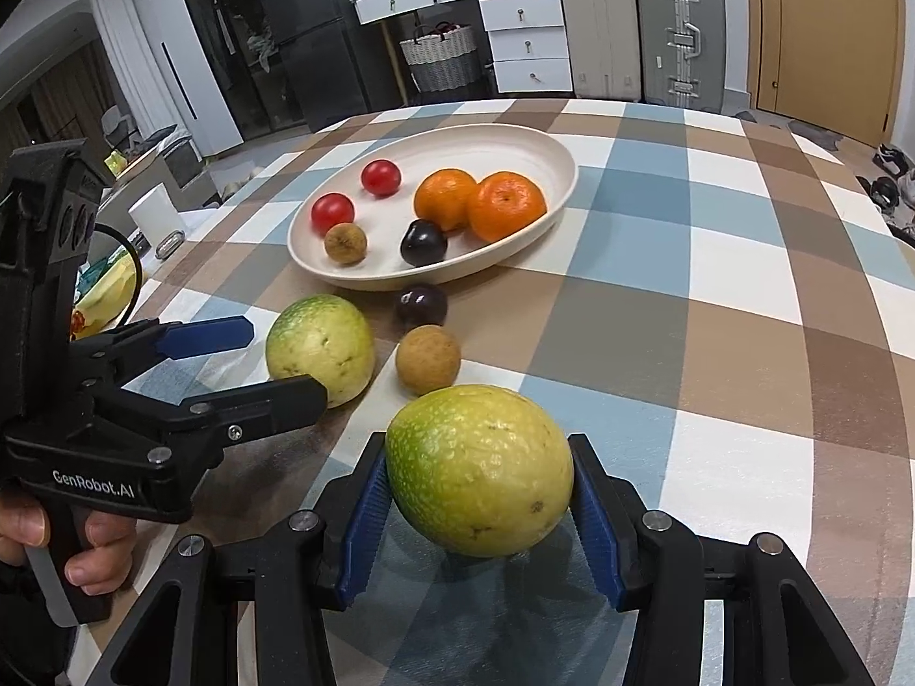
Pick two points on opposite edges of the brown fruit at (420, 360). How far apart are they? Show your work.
Real size ≈ 2.8 cm
Opposite edges: (396, 369), (459, 347)
Apparent size = √((459 - 396)² + (369 - 347)²) = 67 px
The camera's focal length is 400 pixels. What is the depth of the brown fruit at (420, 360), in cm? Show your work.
Depth = focal length × real size / apparent size = 400 × 2.8 / 67 = 16.7 cm
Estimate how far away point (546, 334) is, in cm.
19.0
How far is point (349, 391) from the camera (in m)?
0.17
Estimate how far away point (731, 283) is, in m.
0.19
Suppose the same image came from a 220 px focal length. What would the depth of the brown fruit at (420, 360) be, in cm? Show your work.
Depth = focal length × real size / apparent size = 220 × 2.8 / 67 = 9.2 cm
